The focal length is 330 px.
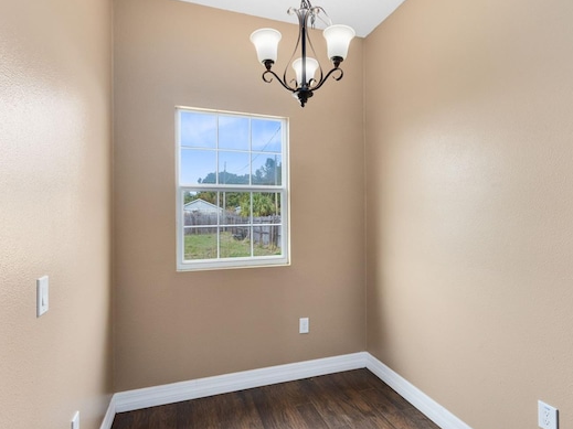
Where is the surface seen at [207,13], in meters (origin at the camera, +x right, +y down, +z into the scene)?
(-0.61, -1.54, 2.56)

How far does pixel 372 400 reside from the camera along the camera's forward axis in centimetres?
243

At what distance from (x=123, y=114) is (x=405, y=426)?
2.85m

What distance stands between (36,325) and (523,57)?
2.38 meters

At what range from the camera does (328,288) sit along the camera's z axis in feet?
9.41

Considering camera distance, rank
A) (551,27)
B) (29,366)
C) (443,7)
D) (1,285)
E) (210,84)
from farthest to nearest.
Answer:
(210,84), (443,7), (551,27), (29,366), (1,285)

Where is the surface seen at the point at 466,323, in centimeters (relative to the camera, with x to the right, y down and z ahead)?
(108, 66, 198)

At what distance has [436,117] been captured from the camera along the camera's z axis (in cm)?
219

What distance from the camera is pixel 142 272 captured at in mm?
2396

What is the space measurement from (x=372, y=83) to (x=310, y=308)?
2008 millimetres

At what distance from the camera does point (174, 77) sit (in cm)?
248

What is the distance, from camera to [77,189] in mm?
1586

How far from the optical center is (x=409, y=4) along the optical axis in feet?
7.99

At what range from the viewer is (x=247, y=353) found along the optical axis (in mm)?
2635

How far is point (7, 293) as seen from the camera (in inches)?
35.5

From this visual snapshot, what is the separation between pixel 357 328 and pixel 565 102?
87.2 inches

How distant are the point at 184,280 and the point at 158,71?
5.11ft

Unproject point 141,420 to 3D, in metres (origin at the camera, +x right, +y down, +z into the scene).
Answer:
(-0.97, 1.39, 2.23)

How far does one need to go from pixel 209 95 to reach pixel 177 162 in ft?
1.88

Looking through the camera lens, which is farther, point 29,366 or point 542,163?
point 542,163

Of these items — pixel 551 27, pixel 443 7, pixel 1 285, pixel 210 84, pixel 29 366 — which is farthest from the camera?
pixel 210 84

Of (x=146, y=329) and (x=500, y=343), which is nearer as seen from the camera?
(x=500, y=343)

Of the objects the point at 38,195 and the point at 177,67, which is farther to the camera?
the point at 177,67
